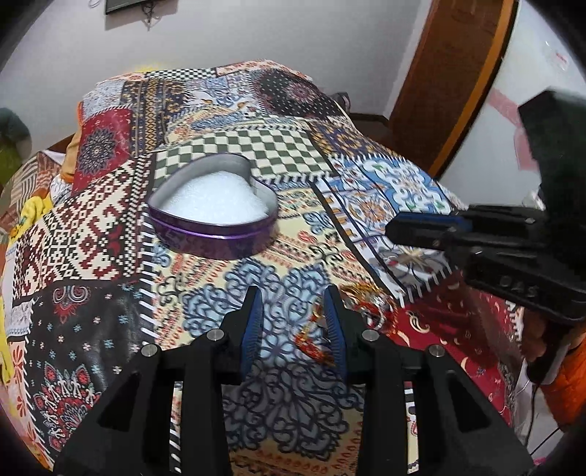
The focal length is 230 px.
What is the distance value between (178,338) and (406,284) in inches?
6.63

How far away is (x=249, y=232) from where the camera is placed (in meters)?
0.15

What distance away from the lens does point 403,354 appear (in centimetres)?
6.5

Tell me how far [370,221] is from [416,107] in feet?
6.27

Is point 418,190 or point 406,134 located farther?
point 406,134

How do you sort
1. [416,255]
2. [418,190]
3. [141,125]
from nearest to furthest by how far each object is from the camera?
[416,255] → [418,190] → [141,125]

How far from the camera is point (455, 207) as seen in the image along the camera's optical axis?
10.81 inches

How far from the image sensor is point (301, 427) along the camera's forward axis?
8.2cm

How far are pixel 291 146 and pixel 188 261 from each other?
7.77 inches

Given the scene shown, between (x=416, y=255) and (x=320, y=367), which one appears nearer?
(x=320, y=367)

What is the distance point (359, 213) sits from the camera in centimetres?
21.7

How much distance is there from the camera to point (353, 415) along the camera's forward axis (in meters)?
0.09

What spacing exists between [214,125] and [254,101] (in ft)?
0.74

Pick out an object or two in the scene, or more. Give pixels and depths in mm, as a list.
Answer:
- heart tin [214,209]: 159 mm

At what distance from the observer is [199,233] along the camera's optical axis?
5.45 inches

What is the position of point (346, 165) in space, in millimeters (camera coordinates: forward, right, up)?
(277, 68, 91)

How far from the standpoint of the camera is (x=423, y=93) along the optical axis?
1.34m

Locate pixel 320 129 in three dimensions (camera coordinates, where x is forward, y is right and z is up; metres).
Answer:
(0.327, 0.042, 0.170)
